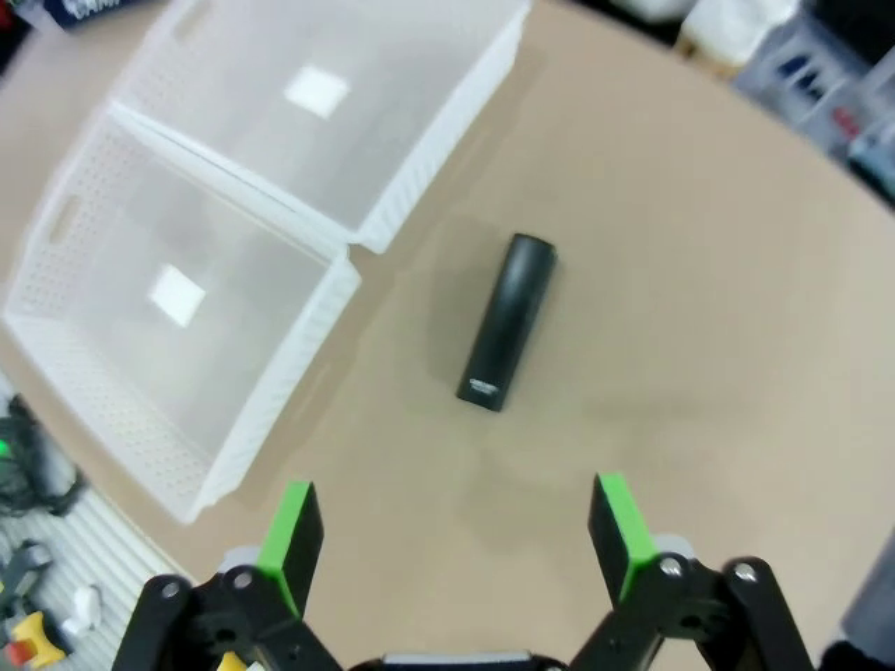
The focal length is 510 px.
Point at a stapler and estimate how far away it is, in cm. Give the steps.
Pixel: (506, 322)
Opposite edges: (478, 406), (537, 238)
Span in the image = √((537 − 478)² + (406 − 238)²) = 178 px
Actual span ≈ 11.0 cm
Distance from the camera = focal length × actual span / span in the image = 510 × 11.0 / 178 = 31.5 cm
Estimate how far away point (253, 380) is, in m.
0.37
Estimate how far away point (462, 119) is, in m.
0.34
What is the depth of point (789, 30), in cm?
113.2
